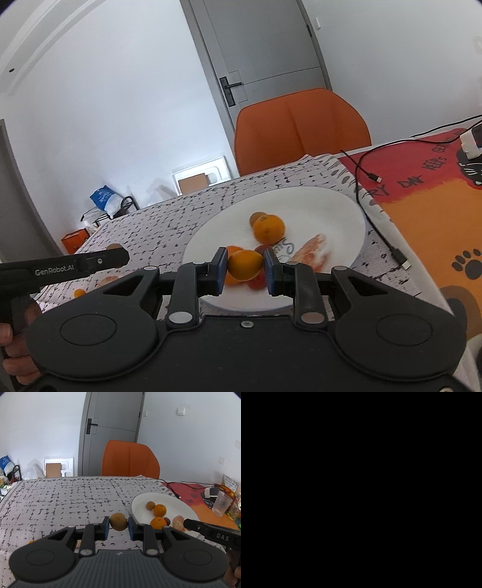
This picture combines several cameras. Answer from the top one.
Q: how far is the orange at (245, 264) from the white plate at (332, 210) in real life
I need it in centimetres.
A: 17.1 cm.
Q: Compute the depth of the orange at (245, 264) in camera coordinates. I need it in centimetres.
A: 11.9 cm.
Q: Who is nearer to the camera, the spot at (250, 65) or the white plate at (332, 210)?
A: The white plate at (332, 210).
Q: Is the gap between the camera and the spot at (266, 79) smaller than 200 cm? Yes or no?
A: Yes.
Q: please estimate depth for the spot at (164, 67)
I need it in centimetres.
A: 142.7 cm.
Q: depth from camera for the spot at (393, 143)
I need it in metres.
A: 0.453 m.
